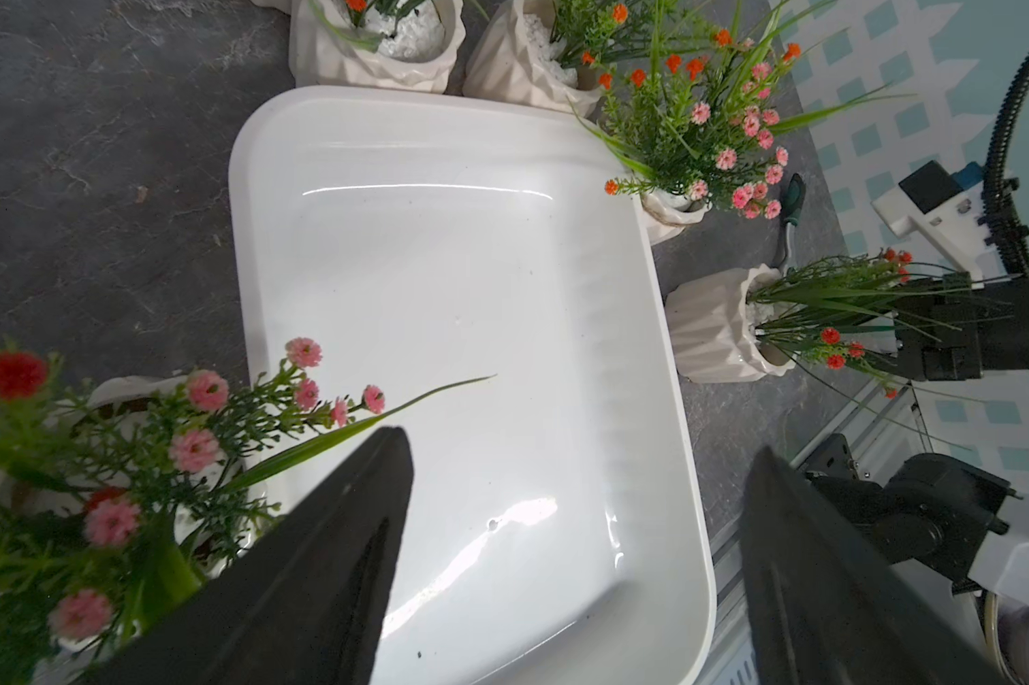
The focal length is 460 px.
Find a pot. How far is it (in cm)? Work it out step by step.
Location: (720, 352)
Endpoints: (719, 273), (737, 381)
Apparent size = sqrt((737 - 719)^2 + (381 - 273)^2) = 109 px
True size: about 8.7 cm
Depth = focal length * true size / apparent size = 460 * 8.7 / 109 = 36.7 cm
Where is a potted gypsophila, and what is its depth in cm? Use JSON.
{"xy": [120, 502], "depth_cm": 12.2}
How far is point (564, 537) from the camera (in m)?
0.323
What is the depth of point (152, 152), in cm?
24.6
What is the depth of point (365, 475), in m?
0.079
